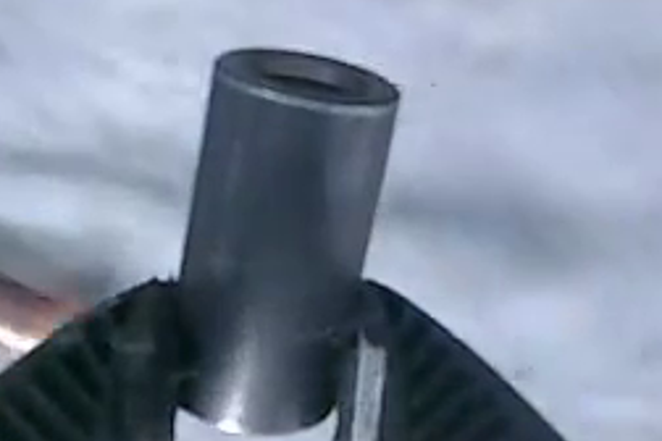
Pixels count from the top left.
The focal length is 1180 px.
Operator: Please tell me the depth of the dark sleeve as seen from the camera. I need it in cm. Return JSON.
Robot: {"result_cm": 10.9}
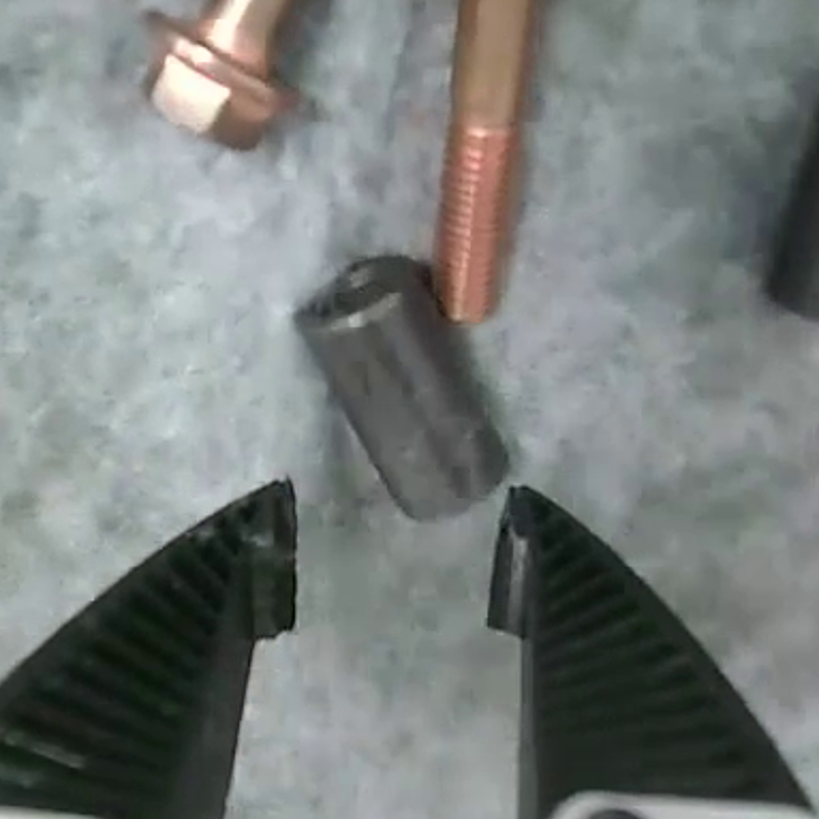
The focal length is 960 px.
Operator: Please tell me the depth of the sleeve as seen from the camera. I need it in cm. Return JSON.
Robot: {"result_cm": 13.2}
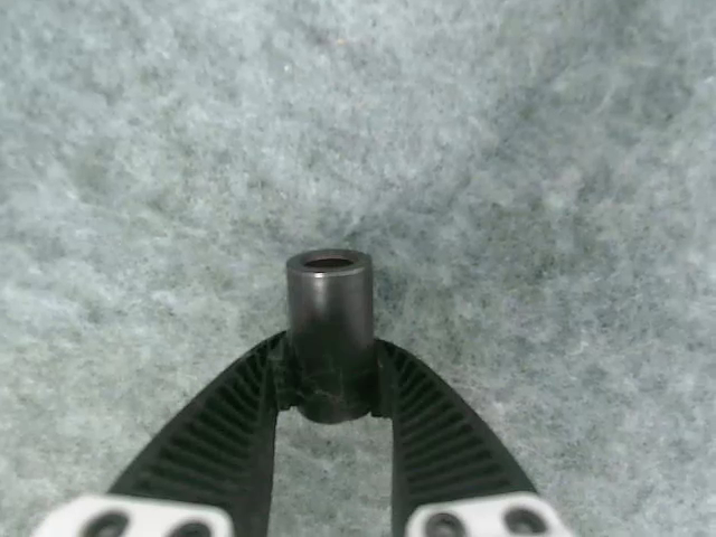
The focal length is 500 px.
Operator: Please tell me the depth of the black sleeve as seen from the camera. I need it in cm. Return JSON.
Robot: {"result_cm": 10.4}
